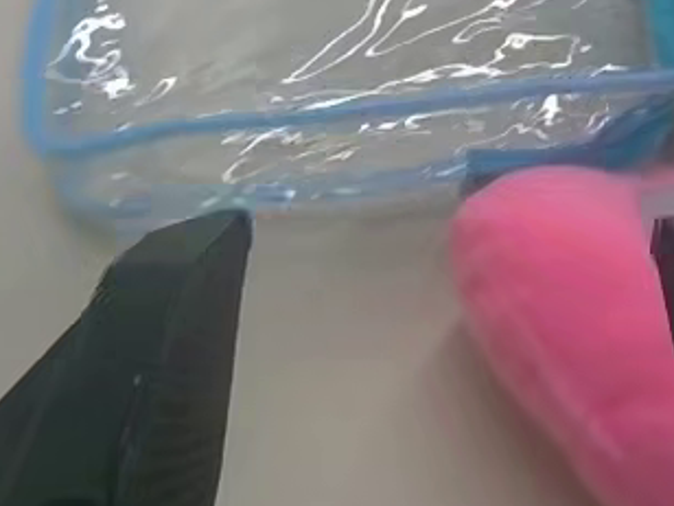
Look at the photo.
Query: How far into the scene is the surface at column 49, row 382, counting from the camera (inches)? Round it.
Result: 3
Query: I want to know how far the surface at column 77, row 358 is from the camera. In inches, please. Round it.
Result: 3
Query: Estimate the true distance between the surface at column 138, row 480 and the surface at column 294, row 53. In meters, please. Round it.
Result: 0.21
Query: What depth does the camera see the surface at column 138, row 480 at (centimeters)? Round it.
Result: 6
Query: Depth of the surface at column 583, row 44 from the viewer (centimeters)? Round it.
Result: 26
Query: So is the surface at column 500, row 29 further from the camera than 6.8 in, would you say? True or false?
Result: true
